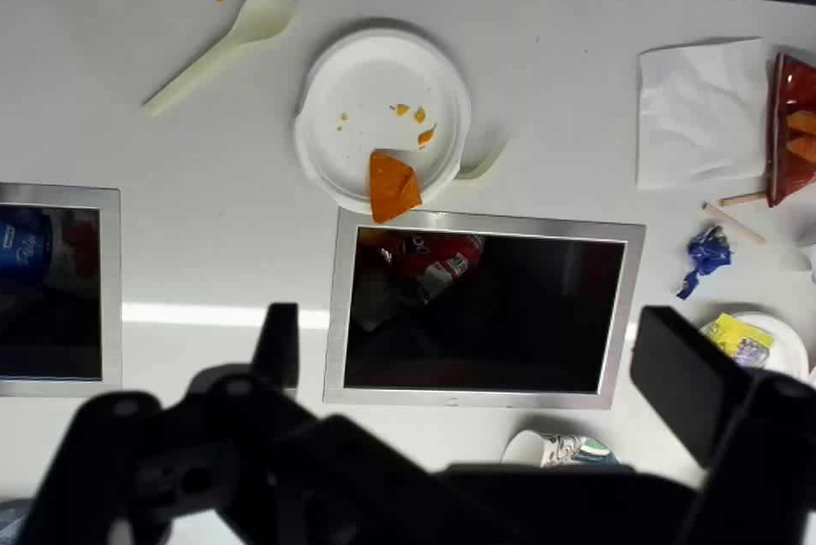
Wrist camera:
Q1. Which side of the photo, bottom or top, should a crop start from so that the orange chip at (393, 181) disappears before the handle at (200, 67)?
A1. bottom

Q2. Splitting the image with a vertical line between the handle at (200, 67) and the orange chip at (393, 181), is the orange chip at (393, 181) in the left or right part?
A2. right

Q3. Does the handle at (200, 67) sit sideways between the orange chip at (393, 181) and the image's left edge?
A3. yes

